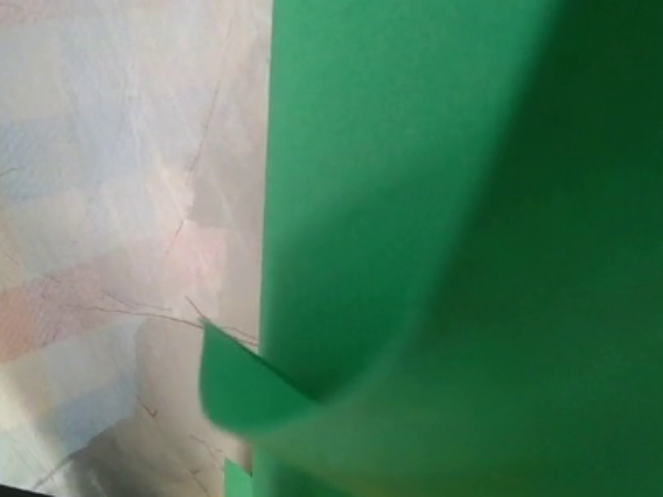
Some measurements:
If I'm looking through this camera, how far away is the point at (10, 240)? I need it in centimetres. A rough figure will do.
16
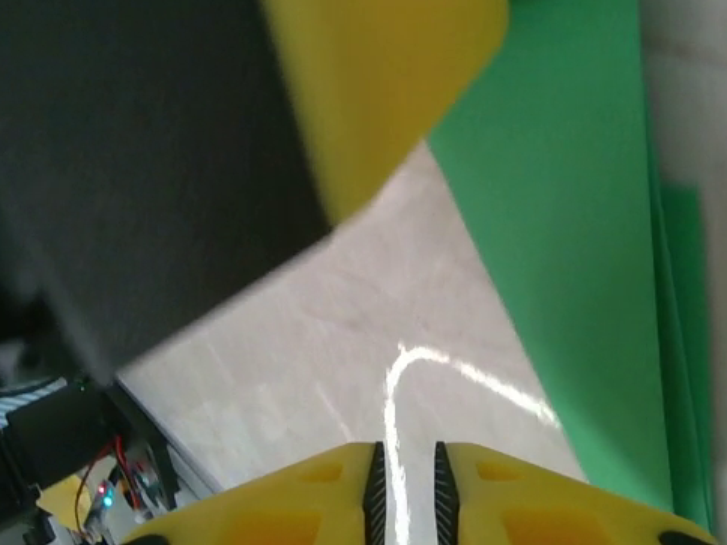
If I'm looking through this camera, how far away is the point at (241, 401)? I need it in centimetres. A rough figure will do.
25
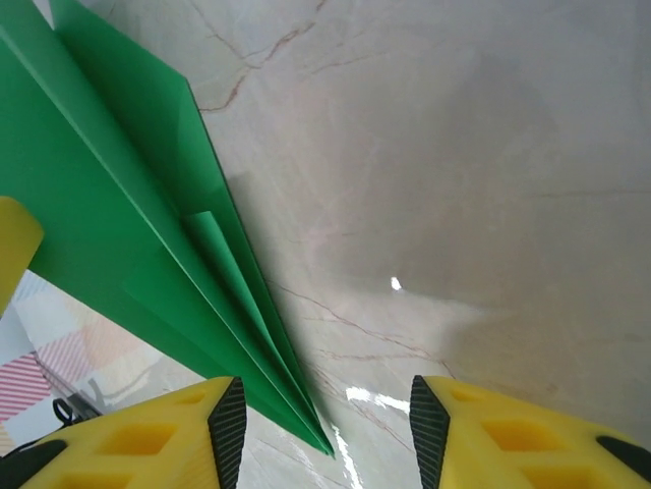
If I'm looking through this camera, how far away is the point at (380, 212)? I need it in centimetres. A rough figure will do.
9
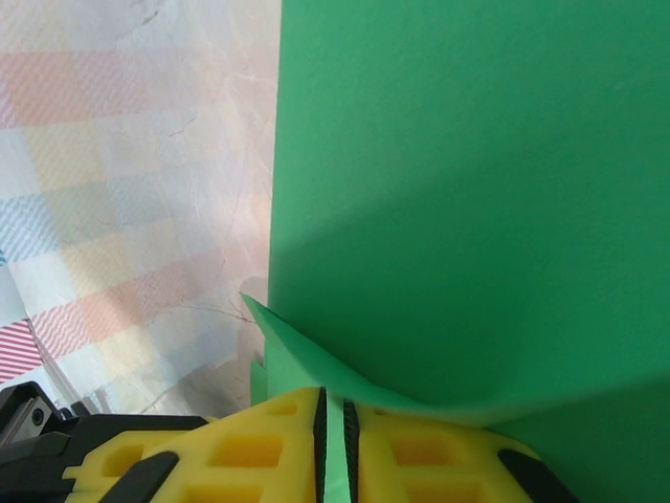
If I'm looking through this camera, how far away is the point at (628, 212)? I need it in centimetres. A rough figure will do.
5
